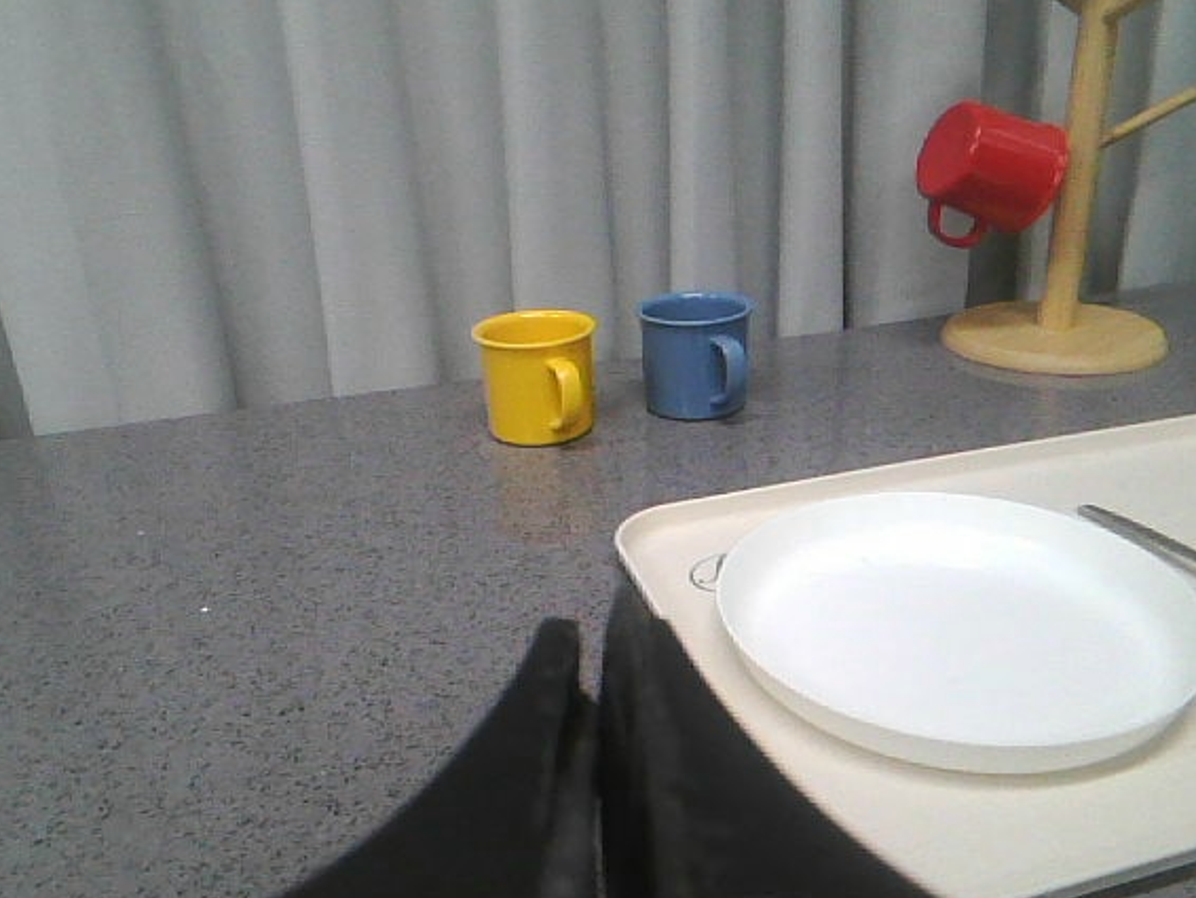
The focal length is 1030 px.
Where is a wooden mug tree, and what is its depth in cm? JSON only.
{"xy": [1066, 334], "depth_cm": 75.3}
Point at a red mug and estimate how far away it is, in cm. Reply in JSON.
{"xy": [992, 163], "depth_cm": 67.1}
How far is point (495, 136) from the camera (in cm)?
72.8
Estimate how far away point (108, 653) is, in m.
0.445
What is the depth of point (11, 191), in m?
0.647
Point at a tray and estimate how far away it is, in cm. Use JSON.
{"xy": [1004, 846], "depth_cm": 31.4}
